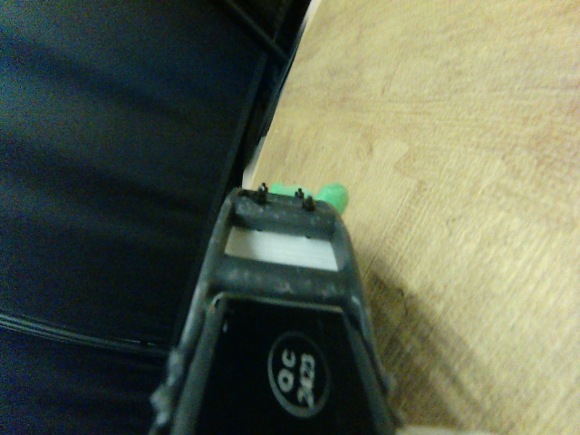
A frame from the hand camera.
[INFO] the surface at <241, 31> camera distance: 48.3 cm
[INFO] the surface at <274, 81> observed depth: 52.0 cm
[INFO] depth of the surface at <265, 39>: 49.0 cm
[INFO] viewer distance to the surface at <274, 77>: 51.8 cm
